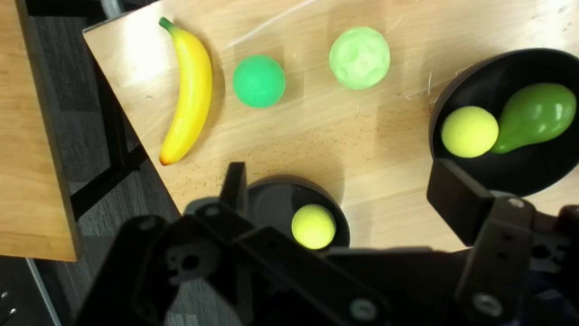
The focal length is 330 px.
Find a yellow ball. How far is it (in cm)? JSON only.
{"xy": [469, 131], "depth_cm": 34.5}
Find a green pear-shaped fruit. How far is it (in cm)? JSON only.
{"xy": [538, 113], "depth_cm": 33.8}
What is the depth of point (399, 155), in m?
0.43
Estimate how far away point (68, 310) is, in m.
1.68
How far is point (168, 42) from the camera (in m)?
0.41
